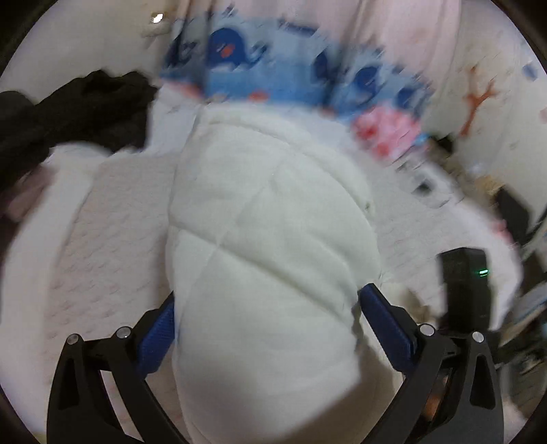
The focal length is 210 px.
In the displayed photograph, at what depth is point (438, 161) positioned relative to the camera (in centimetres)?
75.9

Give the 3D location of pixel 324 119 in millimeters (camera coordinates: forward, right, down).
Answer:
(834, 223, -492)

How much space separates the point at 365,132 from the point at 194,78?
0.84 m

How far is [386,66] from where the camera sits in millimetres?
719

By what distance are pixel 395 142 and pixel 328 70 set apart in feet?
1.68

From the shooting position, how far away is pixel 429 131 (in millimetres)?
1131

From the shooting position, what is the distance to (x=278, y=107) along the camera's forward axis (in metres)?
0.87

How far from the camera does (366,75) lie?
749 millimetres

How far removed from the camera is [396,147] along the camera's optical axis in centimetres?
75.1

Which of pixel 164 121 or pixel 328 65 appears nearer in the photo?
pixel 164 121

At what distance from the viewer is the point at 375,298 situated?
0.308 feet

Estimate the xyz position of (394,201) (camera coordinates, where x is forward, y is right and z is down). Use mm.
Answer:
(574, 372, -83)

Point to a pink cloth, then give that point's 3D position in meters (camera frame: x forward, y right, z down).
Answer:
(386, 131), at (0.750, 0.489, -0.423)

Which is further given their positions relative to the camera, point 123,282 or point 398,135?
point 398,135

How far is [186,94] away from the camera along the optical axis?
74.2 centimetres

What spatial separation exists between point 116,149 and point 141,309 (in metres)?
0.51

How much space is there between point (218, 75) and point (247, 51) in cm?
17.6

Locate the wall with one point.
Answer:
[485,92]
